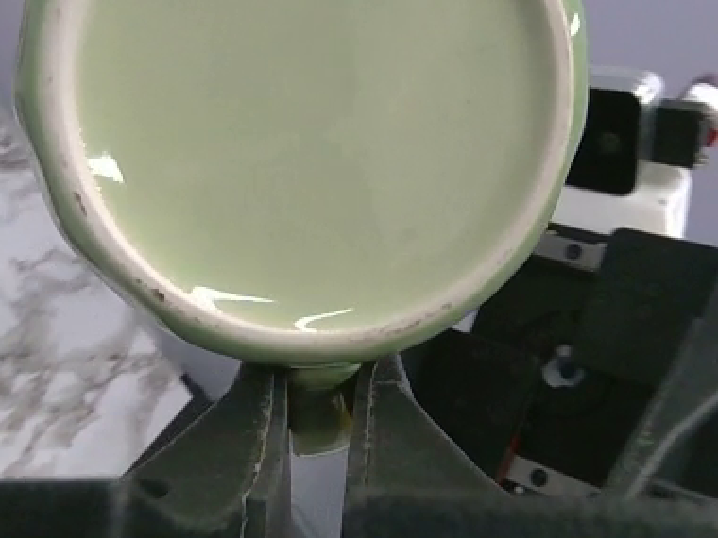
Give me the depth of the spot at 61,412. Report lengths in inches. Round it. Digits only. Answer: 24
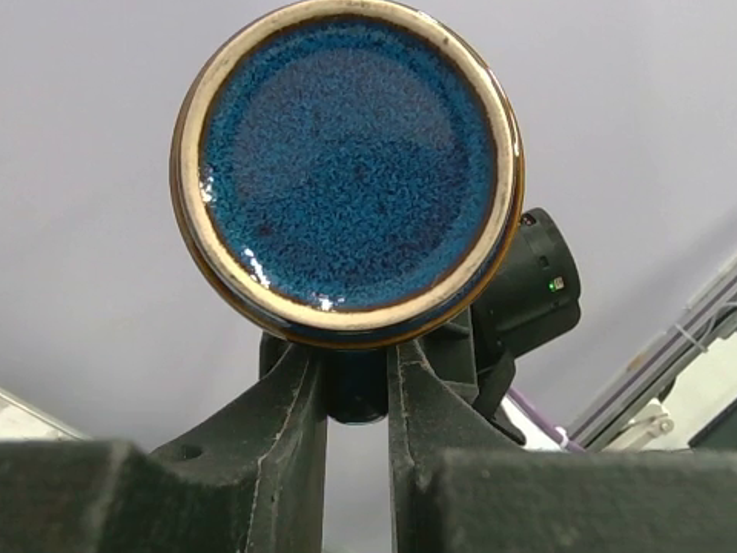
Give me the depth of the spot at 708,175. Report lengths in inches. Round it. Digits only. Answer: 25
